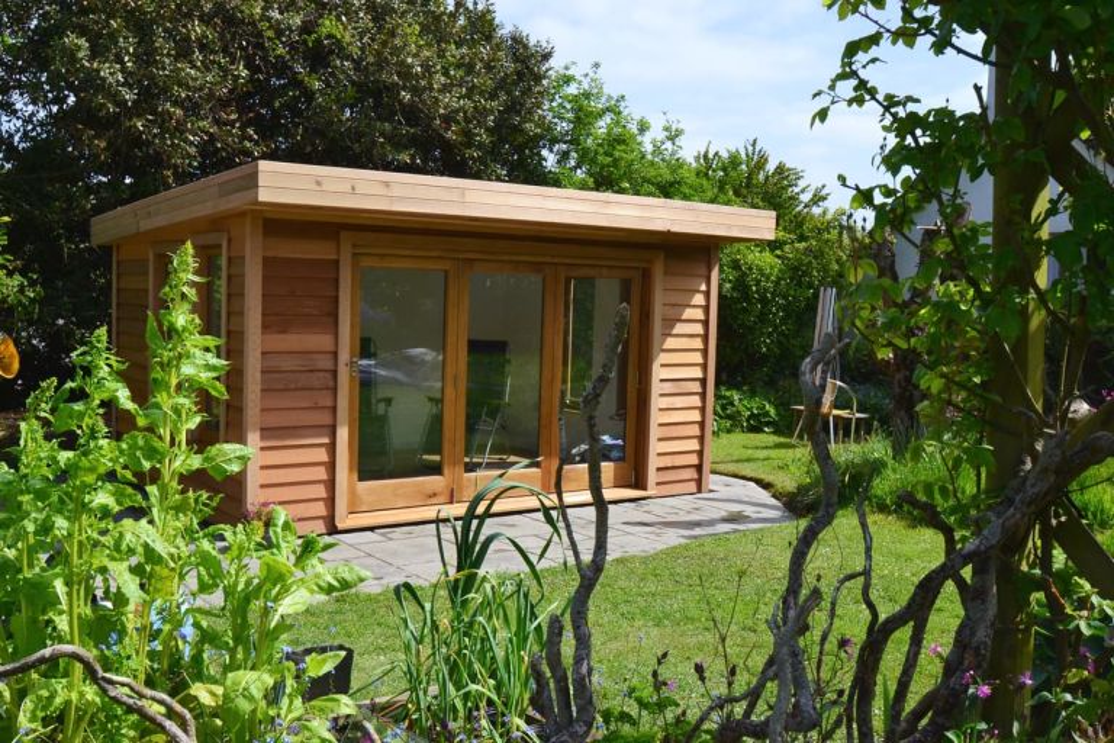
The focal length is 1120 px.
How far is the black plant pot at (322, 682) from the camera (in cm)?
305.9
